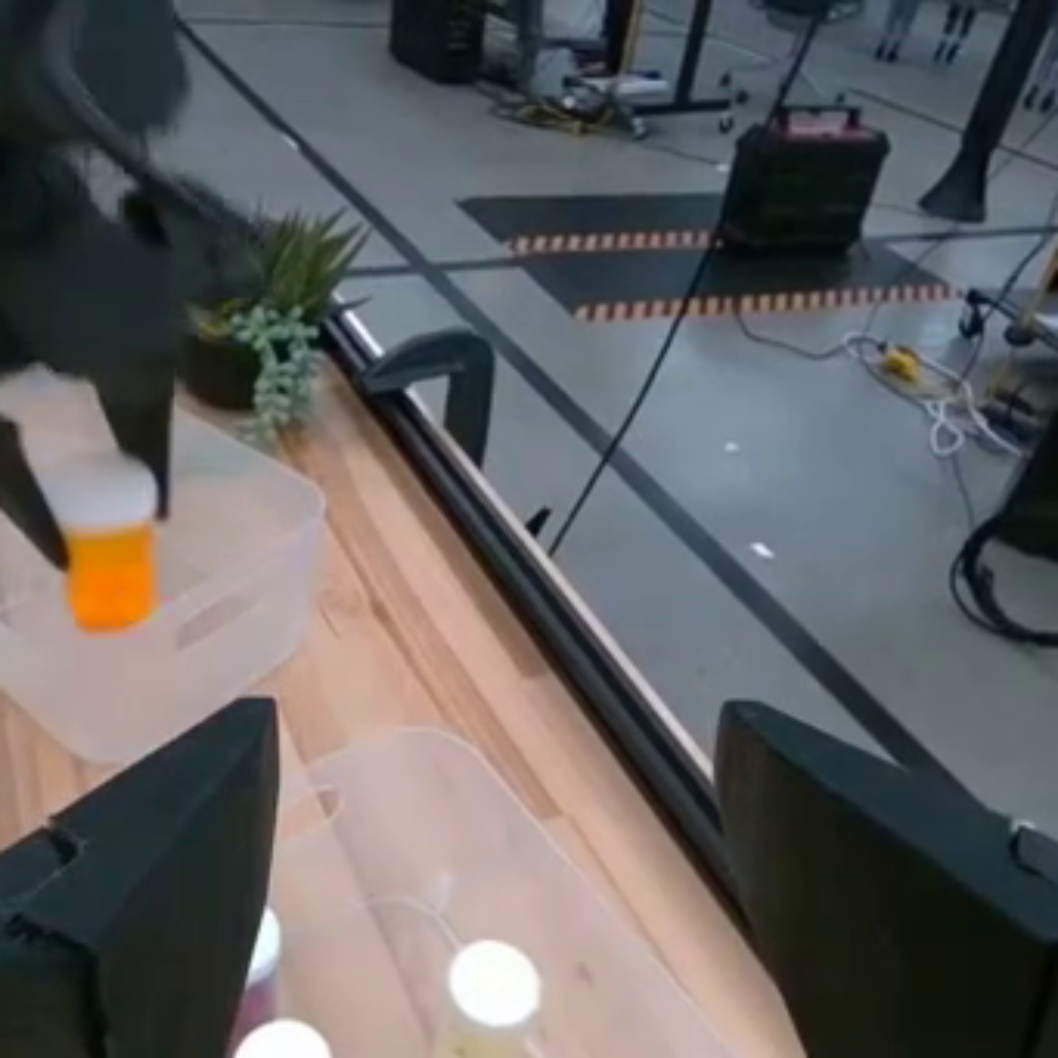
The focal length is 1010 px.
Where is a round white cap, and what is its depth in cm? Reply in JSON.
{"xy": [494, 975], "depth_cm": 29.3}
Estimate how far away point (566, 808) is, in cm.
43.0
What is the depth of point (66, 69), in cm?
27.9
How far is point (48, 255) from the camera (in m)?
0.311
